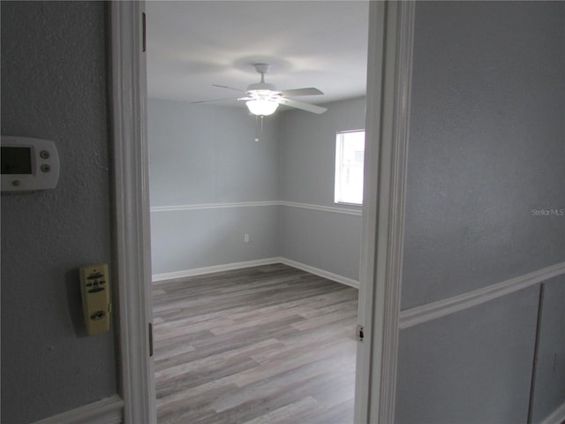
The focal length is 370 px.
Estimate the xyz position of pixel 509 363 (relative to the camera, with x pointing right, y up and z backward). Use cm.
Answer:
(110, -73, -177)

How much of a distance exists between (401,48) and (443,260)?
765 mm

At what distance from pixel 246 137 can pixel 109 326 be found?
5.00 meters

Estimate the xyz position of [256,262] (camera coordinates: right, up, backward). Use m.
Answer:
(-0.42, -0.81, -5.84)

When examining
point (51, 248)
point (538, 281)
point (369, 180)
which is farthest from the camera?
point (538, 281)

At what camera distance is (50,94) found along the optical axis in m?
0.64

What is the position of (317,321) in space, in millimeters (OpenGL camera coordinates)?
(357, -1115, -3746)

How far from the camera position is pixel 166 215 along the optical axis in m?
4.97

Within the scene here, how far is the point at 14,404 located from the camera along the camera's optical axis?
0.66 metres

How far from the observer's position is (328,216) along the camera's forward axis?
5145mm

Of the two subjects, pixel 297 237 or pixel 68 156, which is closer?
pixel 68 156

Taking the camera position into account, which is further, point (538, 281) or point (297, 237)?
point (297, 237)

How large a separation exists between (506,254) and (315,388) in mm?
1601

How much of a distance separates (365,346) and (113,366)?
0.81m

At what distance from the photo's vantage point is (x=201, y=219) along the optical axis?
529 centimetres

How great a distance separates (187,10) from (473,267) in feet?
6.66

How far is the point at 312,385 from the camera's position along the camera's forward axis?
2613mm

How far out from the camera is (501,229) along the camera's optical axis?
1.61m

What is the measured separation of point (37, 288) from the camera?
662 mm

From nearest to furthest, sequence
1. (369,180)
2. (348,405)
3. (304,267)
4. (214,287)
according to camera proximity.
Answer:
(369,180)
(348,405)
(214,287)
(304,267)

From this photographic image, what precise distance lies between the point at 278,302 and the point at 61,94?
3838 millimetres

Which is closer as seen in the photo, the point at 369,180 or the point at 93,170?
the point at 93,170

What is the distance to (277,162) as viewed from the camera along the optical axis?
5.89 metres
